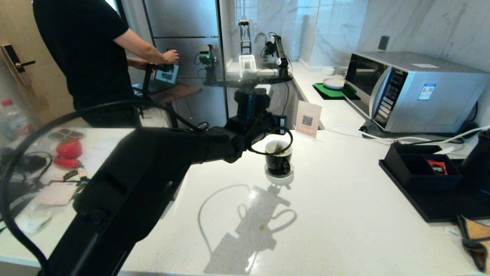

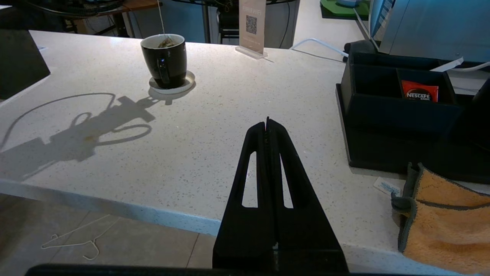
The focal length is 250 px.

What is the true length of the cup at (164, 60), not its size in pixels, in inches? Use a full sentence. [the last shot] At its longest, the cup at (164, 60) measures roughly 4.6 inches.
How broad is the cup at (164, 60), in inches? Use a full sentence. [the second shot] Measured across, the cup at (164, 60) comes to 3.3 inches.
